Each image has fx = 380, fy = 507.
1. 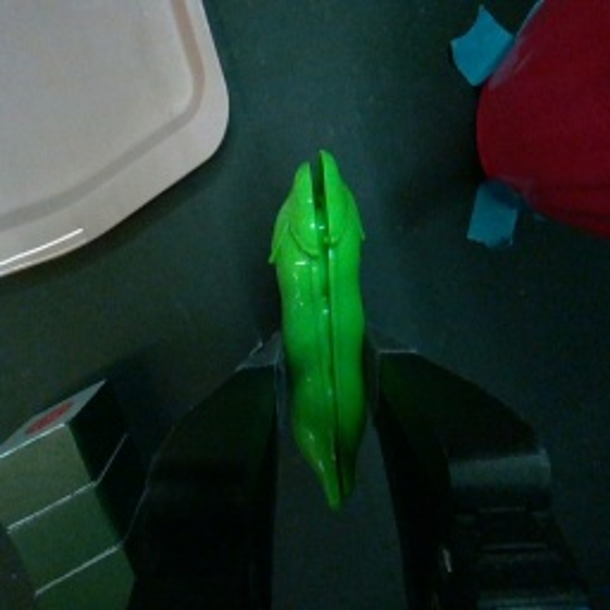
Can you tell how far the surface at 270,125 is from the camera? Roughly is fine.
16 centimeters
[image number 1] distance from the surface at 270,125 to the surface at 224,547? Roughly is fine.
13 centimeters
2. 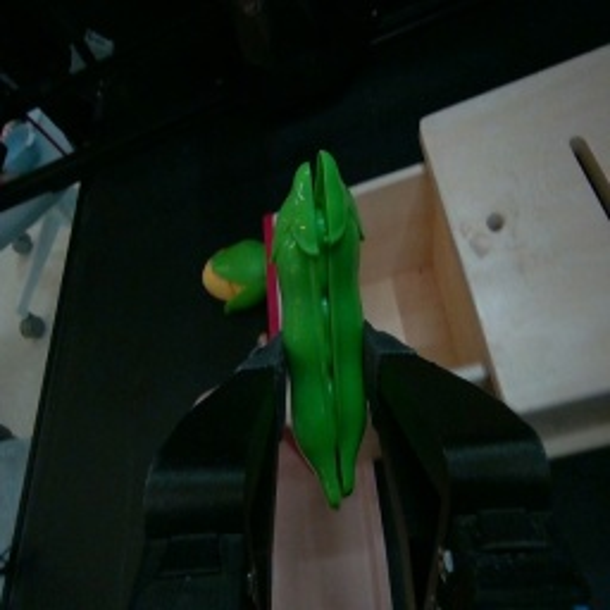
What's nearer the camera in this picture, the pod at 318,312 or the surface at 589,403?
The pod at 318,312
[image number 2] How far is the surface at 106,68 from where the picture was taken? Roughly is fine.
58 centimeters
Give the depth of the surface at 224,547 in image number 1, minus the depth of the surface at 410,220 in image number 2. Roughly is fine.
-20 centimeters
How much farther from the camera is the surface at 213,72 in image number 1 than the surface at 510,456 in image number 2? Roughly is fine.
8 centimeters
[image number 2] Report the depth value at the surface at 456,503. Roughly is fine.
7 centimeters
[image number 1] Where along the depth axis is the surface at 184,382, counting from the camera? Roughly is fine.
17 centimeters
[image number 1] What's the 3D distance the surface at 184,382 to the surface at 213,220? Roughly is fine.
6 centimeters
